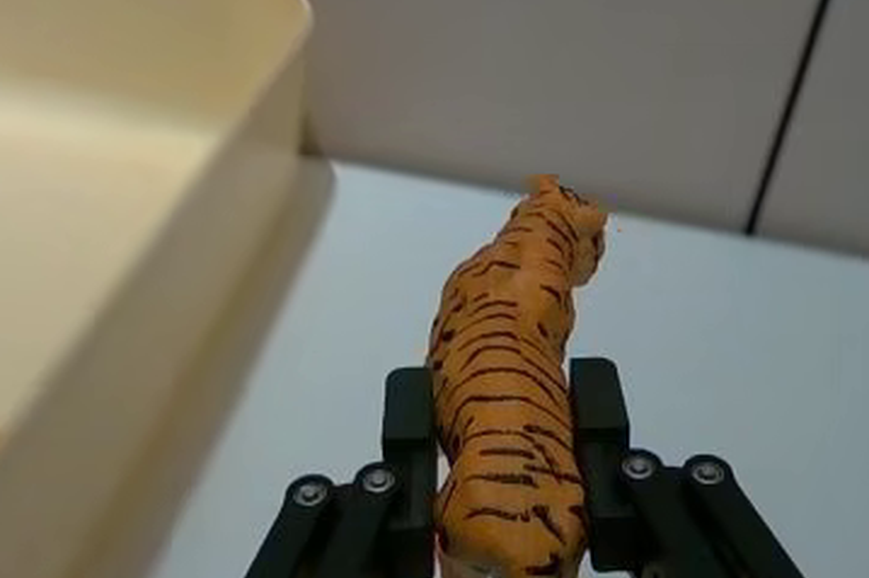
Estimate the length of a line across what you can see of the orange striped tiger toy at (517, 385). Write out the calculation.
Real span ≈ 2.3 cm
Edges: (432, 380), (567, 389)
Apparent span = √((567 − 432)² + (389 − 380)²) = 135 px
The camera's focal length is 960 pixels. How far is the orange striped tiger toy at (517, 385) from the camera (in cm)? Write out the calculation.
Depth = focal length × real span ÷ apparent span = 960 × 2.3 ÷ 135 = 16.4 cm
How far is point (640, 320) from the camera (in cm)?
34.0
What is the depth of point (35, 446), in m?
0.19
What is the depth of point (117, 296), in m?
0.21
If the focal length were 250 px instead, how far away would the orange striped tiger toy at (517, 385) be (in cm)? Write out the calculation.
Depth = focal length × real span ÷ apparent span = 250 × 2.3 ÷ 135 = 4.3 cm
